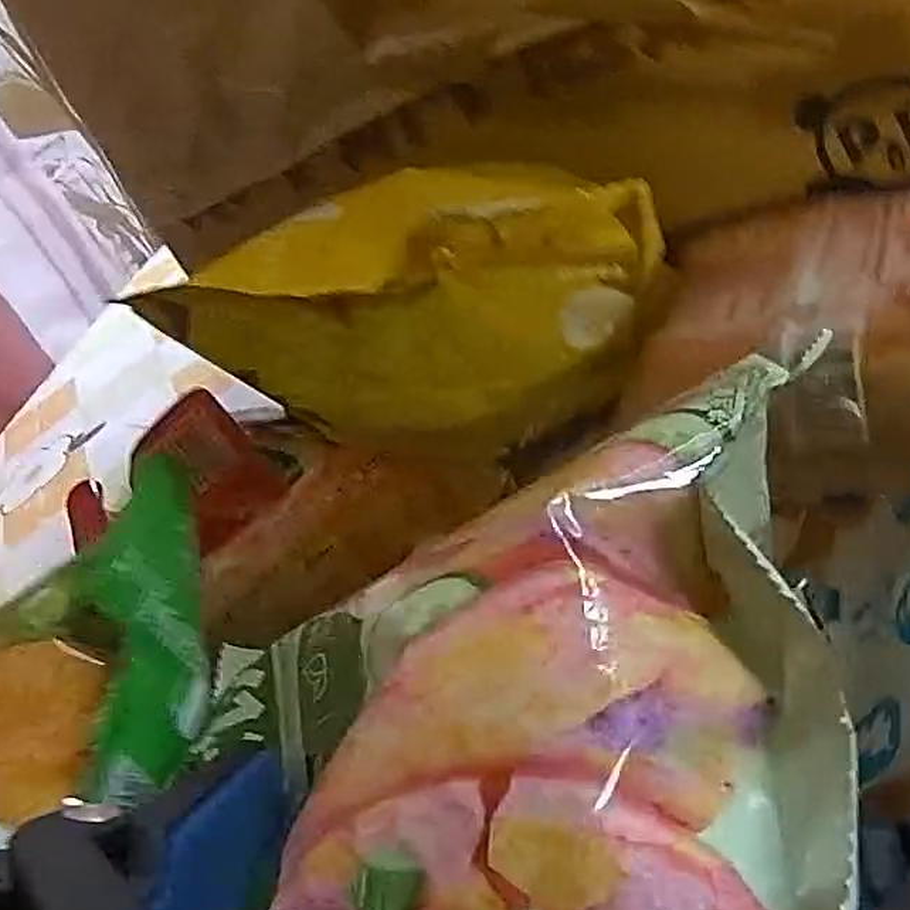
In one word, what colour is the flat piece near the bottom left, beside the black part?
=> Blue
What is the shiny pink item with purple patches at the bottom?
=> It is a package with a clear plastic front, showing something pink with purple patches inside.
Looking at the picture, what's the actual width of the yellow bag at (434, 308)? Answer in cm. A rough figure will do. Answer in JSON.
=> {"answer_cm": 7}
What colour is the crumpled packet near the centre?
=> The crumpled packet is yellow.
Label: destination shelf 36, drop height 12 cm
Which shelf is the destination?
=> The destination is shelf 36.
